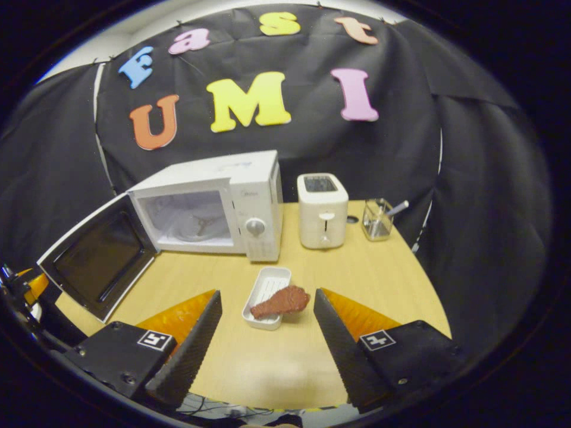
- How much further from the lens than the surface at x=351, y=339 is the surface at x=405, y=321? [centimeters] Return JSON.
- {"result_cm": 20.6}
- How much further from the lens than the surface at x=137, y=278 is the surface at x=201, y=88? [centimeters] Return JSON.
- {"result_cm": 23.3}
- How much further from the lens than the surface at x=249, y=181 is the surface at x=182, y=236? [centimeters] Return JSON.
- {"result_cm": 16.1}
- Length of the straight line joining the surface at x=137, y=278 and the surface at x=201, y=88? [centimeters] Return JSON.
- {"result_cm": 91.8}
